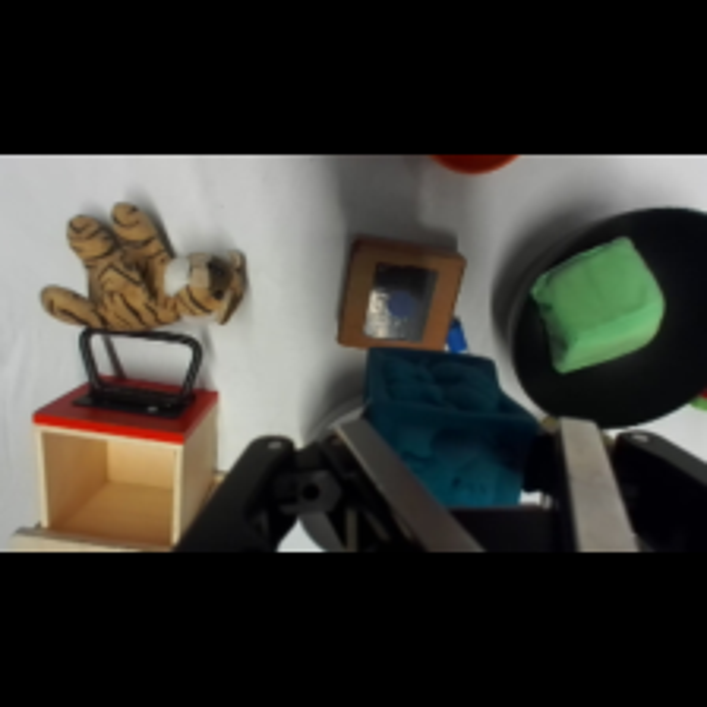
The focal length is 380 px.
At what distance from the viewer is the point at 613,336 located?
0.981ft

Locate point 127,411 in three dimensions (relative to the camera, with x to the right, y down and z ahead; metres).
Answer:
(-0.190, 0.045, 0.320)

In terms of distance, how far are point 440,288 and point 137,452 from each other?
0.35m

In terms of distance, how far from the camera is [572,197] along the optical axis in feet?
1.00

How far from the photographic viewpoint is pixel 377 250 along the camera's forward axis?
28.8 cm

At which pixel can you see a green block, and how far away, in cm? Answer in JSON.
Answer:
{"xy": [598, 304], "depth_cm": 30.1}

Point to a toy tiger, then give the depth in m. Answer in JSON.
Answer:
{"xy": [143, 276], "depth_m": 0.303}

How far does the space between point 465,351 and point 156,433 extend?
271 millimetres

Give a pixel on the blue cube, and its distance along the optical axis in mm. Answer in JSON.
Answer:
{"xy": [443, 418], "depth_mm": 120}

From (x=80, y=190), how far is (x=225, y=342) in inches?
6.51

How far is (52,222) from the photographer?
12.56 inches

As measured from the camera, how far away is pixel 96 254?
0.30 m

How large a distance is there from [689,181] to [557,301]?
137 millimetres

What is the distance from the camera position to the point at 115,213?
0.28 meters

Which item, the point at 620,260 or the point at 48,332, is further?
the point at 48,332

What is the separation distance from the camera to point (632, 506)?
107mm

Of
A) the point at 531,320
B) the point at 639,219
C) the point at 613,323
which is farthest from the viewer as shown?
the point at 531,320

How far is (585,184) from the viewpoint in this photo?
0.992ft

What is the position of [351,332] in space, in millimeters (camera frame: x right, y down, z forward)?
(-3, -21, 315)

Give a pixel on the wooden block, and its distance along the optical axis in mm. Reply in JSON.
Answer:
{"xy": [399, 295], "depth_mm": 302}

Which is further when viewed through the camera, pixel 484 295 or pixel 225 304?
pixel 484 295

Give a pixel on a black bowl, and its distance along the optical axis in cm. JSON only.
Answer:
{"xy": [528, 339], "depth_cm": 34.1}
